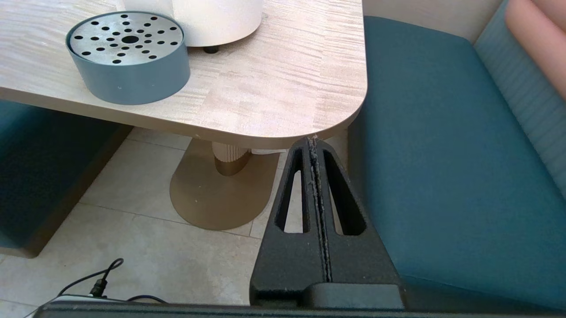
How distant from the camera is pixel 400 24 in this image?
127.1 cm

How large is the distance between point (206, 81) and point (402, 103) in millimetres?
726

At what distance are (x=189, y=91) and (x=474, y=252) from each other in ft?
2.119

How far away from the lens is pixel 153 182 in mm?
1124

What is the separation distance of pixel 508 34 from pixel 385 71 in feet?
1.769

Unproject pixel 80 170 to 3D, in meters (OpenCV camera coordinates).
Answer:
(-0.698, 0.032, 0.975)

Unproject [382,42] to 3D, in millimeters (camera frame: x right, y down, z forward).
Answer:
(404, -483, 1150)

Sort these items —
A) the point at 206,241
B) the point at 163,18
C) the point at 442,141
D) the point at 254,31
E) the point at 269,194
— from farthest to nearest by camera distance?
the point at 269,194
the point at 206,241
the point at 442,141
the point at 254,31
the point at 163,18

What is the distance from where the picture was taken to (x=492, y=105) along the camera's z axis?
96.9cm

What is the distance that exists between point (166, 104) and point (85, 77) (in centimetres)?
8.5

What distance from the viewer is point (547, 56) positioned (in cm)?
85.8

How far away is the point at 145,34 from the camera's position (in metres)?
0.332

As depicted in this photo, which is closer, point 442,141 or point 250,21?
point 250,21

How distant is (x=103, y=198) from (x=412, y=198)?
1.049 meters

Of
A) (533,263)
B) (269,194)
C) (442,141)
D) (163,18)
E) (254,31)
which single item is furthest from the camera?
(269,194)

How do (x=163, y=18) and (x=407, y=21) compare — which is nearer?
(x=163, y=18)

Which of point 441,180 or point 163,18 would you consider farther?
point 441,180

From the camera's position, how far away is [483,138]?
0.840 m

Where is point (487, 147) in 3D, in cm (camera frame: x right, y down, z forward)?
(59.4, -3.9, 81.9)

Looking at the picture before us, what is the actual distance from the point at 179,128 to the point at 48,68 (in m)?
0.187

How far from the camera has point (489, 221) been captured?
65.6cm

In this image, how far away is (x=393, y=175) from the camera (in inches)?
27.99

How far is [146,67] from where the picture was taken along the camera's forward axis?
11.63 inches
